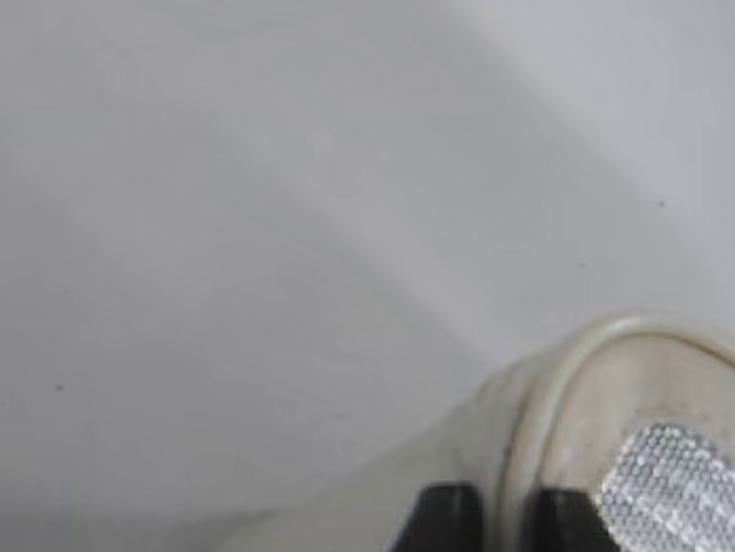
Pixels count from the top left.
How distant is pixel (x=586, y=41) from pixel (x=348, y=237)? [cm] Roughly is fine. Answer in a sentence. The vector from pixel (x=348, y=237) to pixel (x=586, y=41) has a length of 12 centimetres.
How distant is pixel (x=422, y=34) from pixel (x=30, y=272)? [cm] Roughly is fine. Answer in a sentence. The vector from pixel (x=30, y=272) to pixel (x=422, y=34) has a length of 14 centimetres.
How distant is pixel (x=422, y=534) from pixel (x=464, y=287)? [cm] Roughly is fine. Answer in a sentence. The vector from pixel (x=464, y=287) to pixel (x=422, y=534) has a length of 20 centimetres.
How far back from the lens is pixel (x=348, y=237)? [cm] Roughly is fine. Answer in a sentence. The camera is separated from pixel (x=348, y=237) by 29 centimetres.
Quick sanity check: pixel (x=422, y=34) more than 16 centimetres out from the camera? yes
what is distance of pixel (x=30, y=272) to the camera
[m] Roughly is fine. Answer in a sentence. Pixel (x=30, y=272) appears at a camera distance of 0.26 metres.
